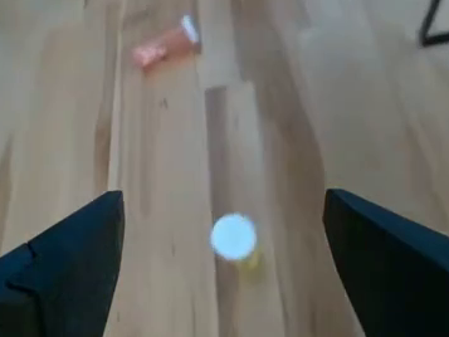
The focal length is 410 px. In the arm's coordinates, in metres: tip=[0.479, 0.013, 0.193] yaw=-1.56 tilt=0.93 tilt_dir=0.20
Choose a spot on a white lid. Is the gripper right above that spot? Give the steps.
White lid: at (232, 232)
Spot straight below the gripper: (279, 311)
Gap right in the picture ≈ -0.020 m
Gap up in the picture ≈ 0.036 m
Picture right, in the arm's axes = (cos(yaw), sin(yaw)) = (cos(-1.56), sin(-1.56)) = (0.011, -1.000)
Picture up, in the arm's axes = (-sin(yaw), cos(yaw)) = (1.000, 0.011)
Move = gap right × picture right + gap up × picture up = -0.020 × (0.011, -1.000) + 0.036 × (1.000, 0.011) = (0.036, 0.020) m
Goal = tip + move = (0.479, 0.013) + (0.036, 0.020) = (0.515, 0.033) m
Length of the move = √(0.036² + 0.020²) = 0.041 m
Lined up (within 0.02 m)? 0.041 ≥ 0.02, so no
